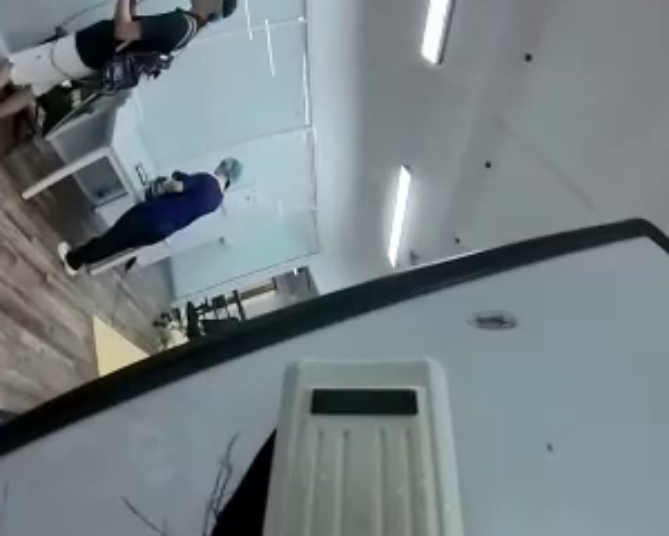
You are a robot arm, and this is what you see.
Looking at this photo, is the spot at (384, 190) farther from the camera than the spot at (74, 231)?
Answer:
yes
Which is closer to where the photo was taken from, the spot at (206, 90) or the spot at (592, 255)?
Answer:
spot at (592, 255)
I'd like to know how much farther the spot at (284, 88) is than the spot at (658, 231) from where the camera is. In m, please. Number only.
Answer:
3.60
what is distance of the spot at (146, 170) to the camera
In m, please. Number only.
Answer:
3.20
